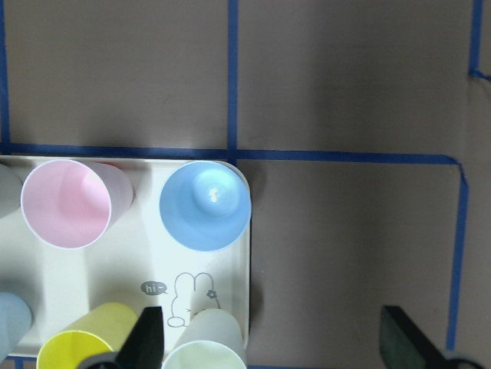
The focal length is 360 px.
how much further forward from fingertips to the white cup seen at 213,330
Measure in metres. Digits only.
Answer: 0.158
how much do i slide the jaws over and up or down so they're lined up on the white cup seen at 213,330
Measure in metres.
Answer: left: 0.045 / down: 0.093
